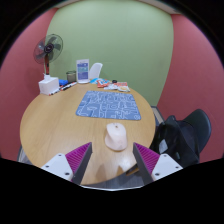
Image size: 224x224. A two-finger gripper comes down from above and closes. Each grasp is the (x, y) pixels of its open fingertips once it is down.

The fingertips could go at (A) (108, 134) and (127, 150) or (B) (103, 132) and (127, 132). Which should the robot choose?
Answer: B

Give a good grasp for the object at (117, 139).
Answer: [[103, 138], [128, 135]]

